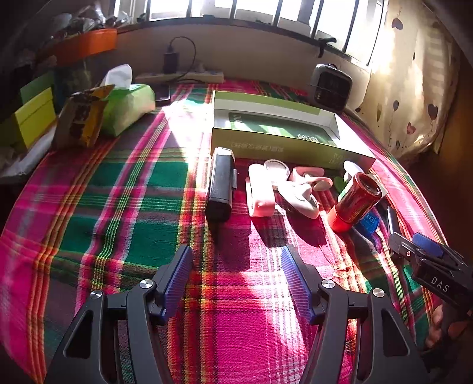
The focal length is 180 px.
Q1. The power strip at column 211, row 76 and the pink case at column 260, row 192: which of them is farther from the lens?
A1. power strip

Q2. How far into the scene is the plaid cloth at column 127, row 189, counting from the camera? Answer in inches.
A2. 6.0

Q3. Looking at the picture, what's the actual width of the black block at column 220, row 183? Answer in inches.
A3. 0.8

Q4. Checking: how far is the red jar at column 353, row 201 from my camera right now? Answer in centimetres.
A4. 12.8

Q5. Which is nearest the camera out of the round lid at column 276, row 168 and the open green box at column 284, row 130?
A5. round lid

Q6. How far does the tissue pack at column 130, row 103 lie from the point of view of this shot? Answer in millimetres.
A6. 201

